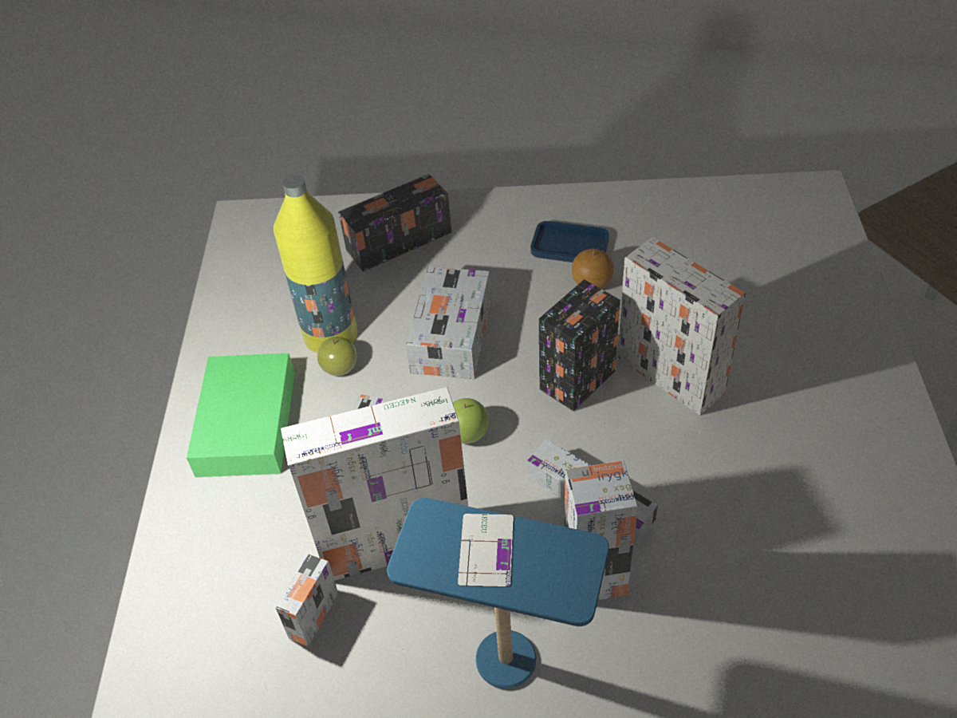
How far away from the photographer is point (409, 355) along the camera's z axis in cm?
153.5

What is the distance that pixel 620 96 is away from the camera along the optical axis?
336.6cm

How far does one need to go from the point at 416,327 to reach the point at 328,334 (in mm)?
143

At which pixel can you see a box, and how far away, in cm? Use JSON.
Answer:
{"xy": [605, 514], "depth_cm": 114.7}

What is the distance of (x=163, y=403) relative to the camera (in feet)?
8.515

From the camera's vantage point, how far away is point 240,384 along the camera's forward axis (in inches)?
59.30

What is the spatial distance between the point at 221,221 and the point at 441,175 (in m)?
1.393

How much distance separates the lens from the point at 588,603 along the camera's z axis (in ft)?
3.362

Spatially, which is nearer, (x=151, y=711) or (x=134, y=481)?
(x=151, y=711)

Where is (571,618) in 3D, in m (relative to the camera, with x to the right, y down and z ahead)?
(0.093, 0.260, 1.015)

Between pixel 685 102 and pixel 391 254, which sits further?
pixel 685 102

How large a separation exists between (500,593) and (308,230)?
24.68 inches

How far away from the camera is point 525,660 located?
1.243 meters

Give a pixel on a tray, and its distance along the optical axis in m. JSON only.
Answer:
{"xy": [566, 240], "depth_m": 1.743}

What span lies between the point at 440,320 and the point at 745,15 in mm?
2355

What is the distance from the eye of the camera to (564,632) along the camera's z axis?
4.177 ft

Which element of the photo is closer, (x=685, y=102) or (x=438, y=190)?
(x=438, y=190)

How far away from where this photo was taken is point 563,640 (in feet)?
4.154

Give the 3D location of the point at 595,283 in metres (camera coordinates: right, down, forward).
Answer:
(0.187, -0.121, 1.627)
